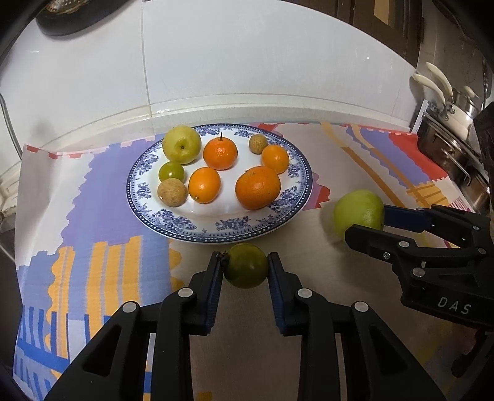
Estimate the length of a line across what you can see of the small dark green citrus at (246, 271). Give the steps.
Physical size ≈ 2.8 cm
Opposite edges: (240, 243), (250, 288)
Apparent size = sqrt((250 - 240)^2 + (288 - 243)^2) = 46 px
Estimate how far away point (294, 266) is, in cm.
14.7
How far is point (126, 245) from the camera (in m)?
0.149
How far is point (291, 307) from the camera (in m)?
0.070
